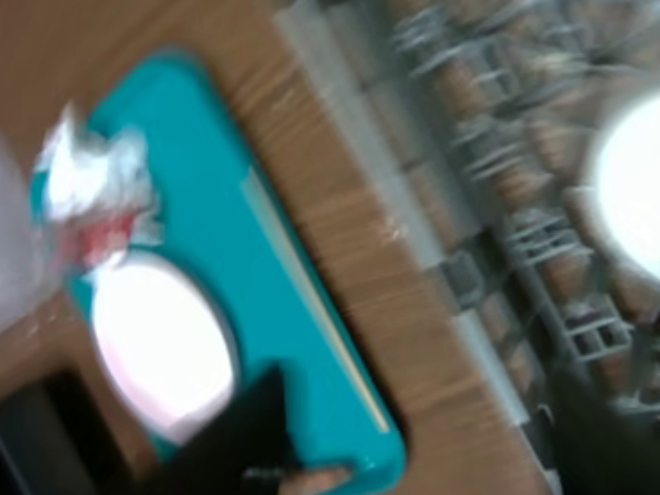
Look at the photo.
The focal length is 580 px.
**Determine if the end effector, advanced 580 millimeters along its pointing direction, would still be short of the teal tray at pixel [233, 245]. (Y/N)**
N.

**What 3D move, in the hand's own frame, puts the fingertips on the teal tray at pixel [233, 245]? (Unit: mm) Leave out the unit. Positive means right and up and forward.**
-163, -193, 364

